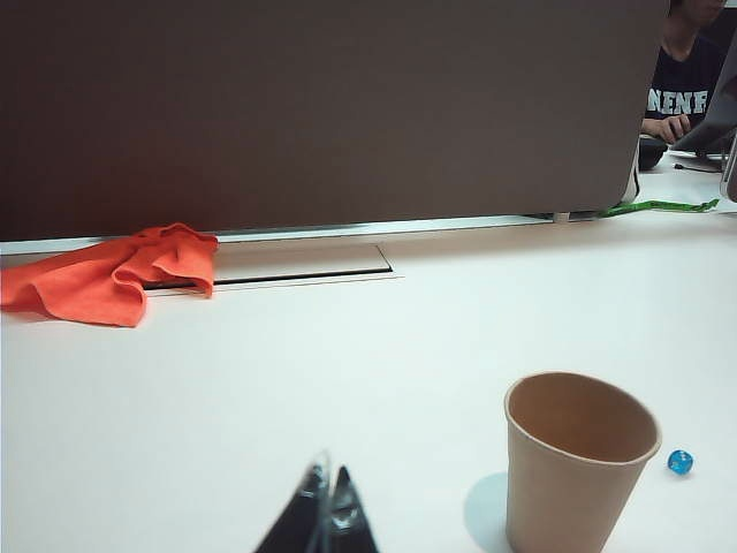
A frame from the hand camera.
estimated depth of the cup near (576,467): 24.6 centimetres.
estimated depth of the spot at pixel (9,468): 35.3 centimetres.
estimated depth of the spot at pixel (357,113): 69.2 centimetres.
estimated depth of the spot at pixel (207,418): 40.3 centimetres.
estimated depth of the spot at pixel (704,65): 180.5 centimetres.
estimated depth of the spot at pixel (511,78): 72.0 centimetres.
